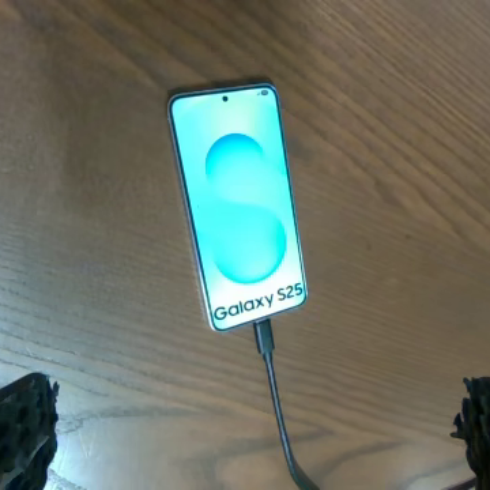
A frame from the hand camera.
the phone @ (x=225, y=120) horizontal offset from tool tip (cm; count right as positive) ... -1.9
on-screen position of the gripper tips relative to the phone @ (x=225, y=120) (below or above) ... below
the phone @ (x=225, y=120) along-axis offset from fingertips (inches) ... 7.7
